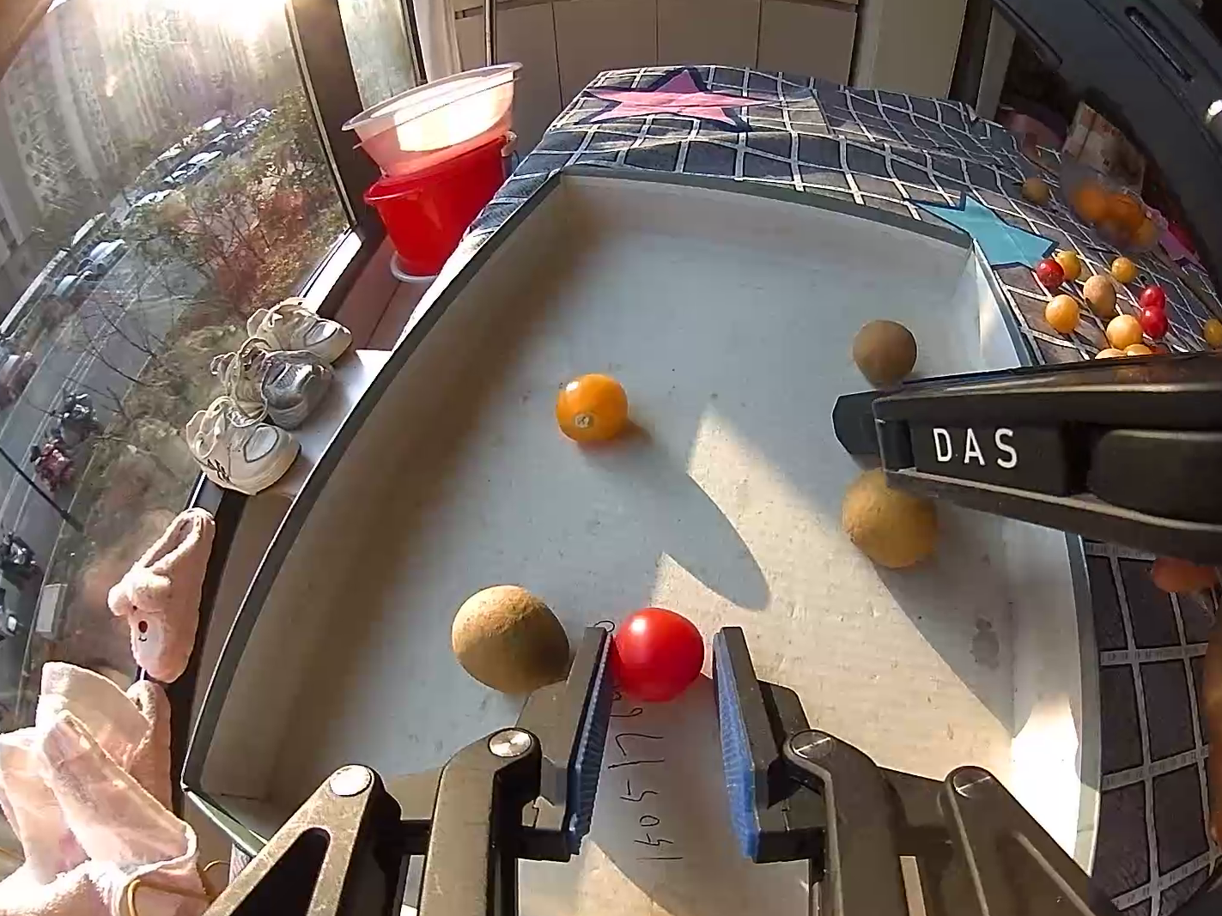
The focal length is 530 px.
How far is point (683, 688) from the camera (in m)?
0.115
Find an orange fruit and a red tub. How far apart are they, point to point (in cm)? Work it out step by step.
Orange fruit: at (592, 408), depth ≈ 15.4 cm
Red tub: at (440, 171), depth ≈ 81.6 cm
Difference across the image ≈ 75.3 cm
Depth difference = 81.6 - 15.4 = 66.2 cm
Total distance = √(difference across the image² + depth difference²) = √(75.3² + 66.2²) = 100.3 cm
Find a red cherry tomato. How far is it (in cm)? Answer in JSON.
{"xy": [657, 652], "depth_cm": 11.1}
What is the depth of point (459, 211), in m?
0.925
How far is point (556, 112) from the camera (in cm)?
125.0
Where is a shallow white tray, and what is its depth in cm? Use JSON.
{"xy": [744, 205], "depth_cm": 22.3}
